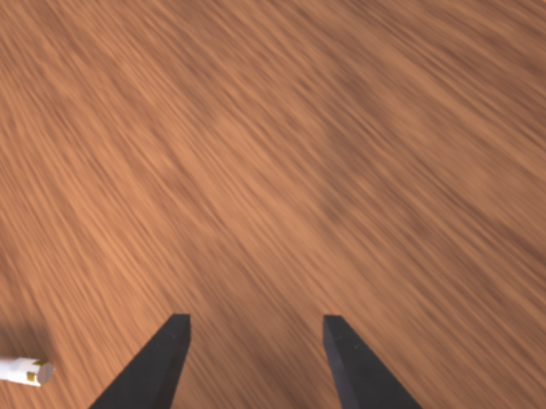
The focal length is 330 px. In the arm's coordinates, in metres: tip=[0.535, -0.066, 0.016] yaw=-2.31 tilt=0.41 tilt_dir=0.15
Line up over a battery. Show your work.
Battery: pixel (15, 369)
Going straight down, the gripper lands at: (275, 308)
Gap right in the image: about -0.133 m
Gap up in the image: about -0.039 m
Image right, in the arm's axes = (cos(yaw), sin(yaw)) = (cos(-2.31), sin(-2.31)) = (-0.674, -0.739)
Image up, in the arm's axes = (-sin(yaw), cos(yaw)) = (0.739, -0.674)
Move = gap right * image right + gap up * image up = -0.133 * (-0.674, -0.739) + (-0.039) * (0.739, -0.674) = (0.061, 0.125) m
New position = tip + move = (0.535, -0.066) + (0.061, 0.125) = (0.596, 0.059) m
Distance to move = sqrt(0.061^2 + 0.125^2) = 0.139 m
Lined up before moving (within 0.02 m)? 0.139 >= 0.02, so no
